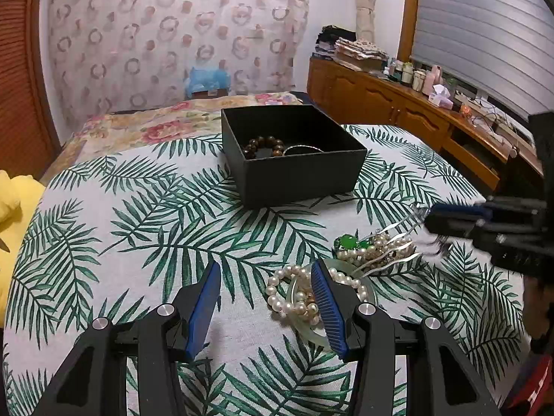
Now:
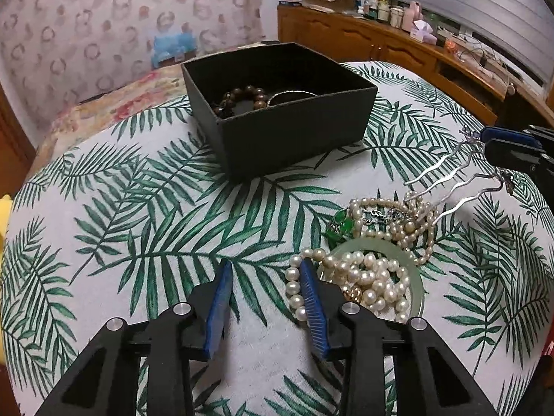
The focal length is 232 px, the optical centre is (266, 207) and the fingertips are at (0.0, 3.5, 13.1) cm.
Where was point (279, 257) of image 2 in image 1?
[271, 264]
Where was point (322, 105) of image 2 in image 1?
[324, 160]
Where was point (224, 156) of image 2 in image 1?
[243, 188]
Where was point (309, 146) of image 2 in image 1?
[309, 190]
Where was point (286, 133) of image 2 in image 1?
[292, 178]
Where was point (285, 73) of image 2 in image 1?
[300, 130]
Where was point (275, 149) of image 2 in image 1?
[281, 188]
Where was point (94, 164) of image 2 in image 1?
[135, 171]
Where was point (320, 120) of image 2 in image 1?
[318, 171]
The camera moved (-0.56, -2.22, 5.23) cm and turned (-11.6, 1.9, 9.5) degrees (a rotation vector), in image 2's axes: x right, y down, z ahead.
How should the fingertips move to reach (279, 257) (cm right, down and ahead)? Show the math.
Match in image 1: (271, 264)
Lens distortion: small
Without the rotation = (271, 264) rotated by (11.6, -1.9, -9.5) degrees = (269, 215)
Shift in y = 215 − 257 = -42 px
Pixels from centre = 215 − 207 = 8 px
Depth = (focal length × move down − pixels from centre × move ahead) / shift = (232 × (-2.22) − 8 × 5.23) / (-42) = (-515.04 − 41.84) / (-42) = -556.88 / (-42) = 13.3 cm
Right of the camera = (x − centre x) × depth / focal length = (279 − 266) × 13.3 / 232 = 0.7 cm
Down from the camera = (y − centre y) × depth / focal length = (257 − 207) × 13.3 / 232 = 2.9 cm
From the fingertips = (right, down, depth) − fingertips = (0.7, 2.9, 13.3) − (0.0, 3.5, 13.1) = (0.7, -0.6, 0.2) cm
Between the fingers? yes
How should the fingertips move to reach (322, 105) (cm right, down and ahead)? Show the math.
Match in image 1: (324, 160)
Lens distortion: too large to triangulate
Depth ≈ 13.9 cm
Right of the camera ≈ 3.7 cm
Down from the camera ≈ -6.7 cm
From the fingertips = (right, down, depth) − fingertips = (3.7, -6.7, 13.9) − (0.0, 3.5, 13.1) = (3.7, -10.2, 0.8) cm
Between the fingers? no
